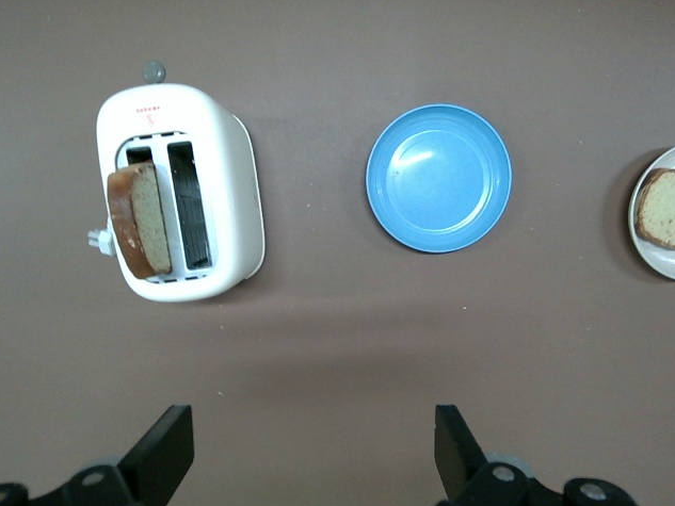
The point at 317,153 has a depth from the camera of 57.4 centimeters.
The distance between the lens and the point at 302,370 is 60.6 centimeters.
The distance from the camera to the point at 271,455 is 62.0 centimeters.
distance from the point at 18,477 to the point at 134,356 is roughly 26.1 centimeters
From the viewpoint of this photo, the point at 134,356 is 59.9 centimeters away.
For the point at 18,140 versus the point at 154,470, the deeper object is the point at 18,140.
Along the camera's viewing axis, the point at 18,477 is 61.6 centimeters out.
